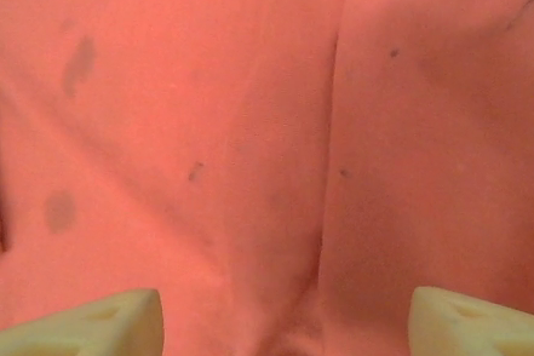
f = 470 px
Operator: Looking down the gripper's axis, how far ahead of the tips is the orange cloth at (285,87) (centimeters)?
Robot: Only counting the approach direction, the orange cloth is forward of the fingertip plane by 6.4 cm.
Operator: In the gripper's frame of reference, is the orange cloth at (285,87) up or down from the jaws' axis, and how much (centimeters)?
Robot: The up/down offset of the orange cloth at (285,87) from the tool axis, in gripper coordinates, is 2.3 cm up.
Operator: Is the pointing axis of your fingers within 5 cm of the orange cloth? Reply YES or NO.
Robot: YES
